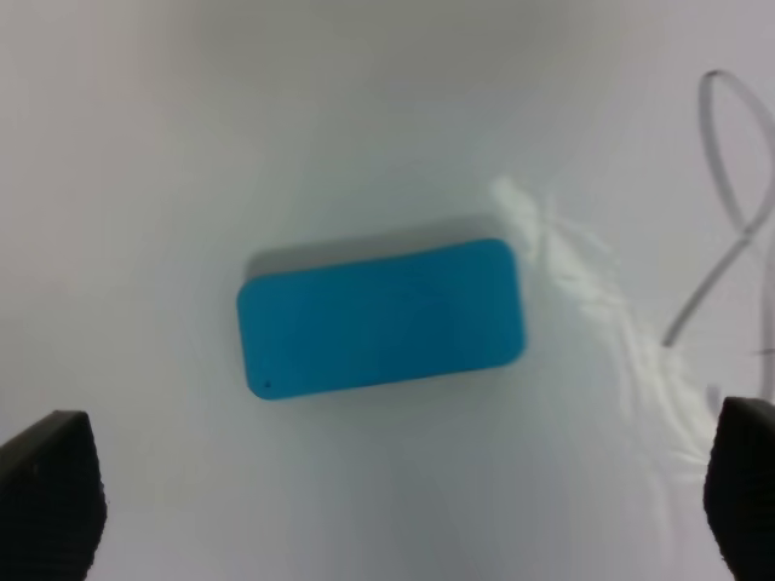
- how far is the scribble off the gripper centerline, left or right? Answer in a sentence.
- It comes to 12.2 cm to the right.
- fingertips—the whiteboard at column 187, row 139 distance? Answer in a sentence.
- The gap is 20.5 cm.
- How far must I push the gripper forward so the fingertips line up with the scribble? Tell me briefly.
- Estimated 14.8 cm.
